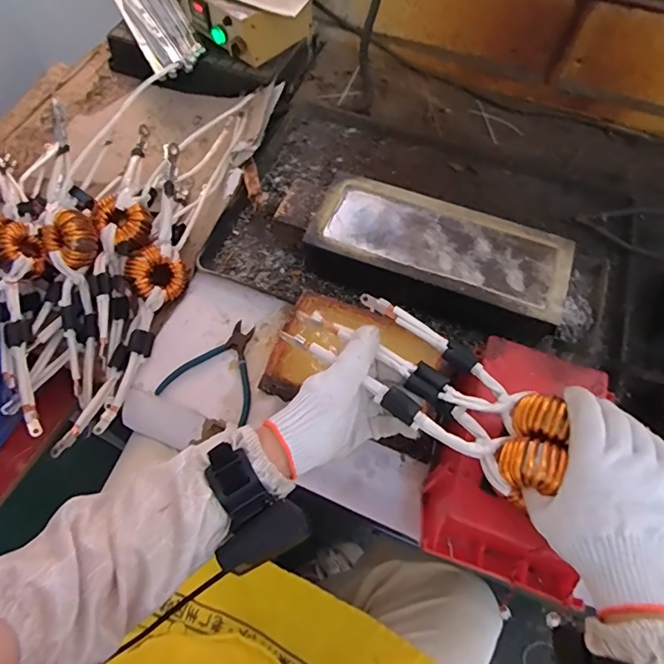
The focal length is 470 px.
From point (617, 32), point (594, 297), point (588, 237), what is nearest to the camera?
point (594, 297)

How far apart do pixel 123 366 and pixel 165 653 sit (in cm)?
33.7

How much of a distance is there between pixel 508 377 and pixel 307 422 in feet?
0.774

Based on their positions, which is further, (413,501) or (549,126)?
(549,126)

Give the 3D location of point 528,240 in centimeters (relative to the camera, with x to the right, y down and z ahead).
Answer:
(26.2, -12.3, 63.3)

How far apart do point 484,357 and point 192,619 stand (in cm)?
44.7

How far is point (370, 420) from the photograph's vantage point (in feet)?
1.506

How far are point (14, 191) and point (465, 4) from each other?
2.748 feet

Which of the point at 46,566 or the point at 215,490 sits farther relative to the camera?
the point at 215,490

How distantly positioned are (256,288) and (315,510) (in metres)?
0.923

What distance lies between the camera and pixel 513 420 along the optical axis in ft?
1.396

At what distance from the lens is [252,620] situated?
0.557m

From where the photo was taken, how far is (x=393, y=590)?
24.33 inches

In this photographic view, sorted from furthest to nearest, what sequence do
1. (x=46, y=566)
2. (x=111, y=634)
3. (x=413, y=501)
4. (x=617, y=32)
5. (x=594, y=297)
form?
(x=617, y=32)
(x=594, y=297)
(x=413, y=501)
(x=111, y=634)
(x=46, y=566)

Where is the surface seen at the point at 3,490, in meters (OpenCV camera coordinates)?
(-0.437, 0.211, 0.631)

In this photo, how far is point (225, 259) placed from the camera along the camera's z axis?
2.331 feet

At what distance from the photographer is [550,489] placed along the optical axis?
36.6cm

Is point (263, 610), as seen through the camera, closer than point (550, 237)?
Yes

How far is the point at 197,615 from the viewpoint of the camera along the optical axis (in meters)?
0.551

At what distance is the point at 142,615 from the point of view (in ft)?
1.127

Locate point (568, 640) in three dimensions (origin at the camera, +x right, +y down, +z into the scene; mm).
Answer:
(176, 229, 351)

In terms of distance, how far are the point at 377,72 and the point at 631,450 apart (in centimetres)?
84.7

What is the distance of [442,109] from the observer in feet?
2.970
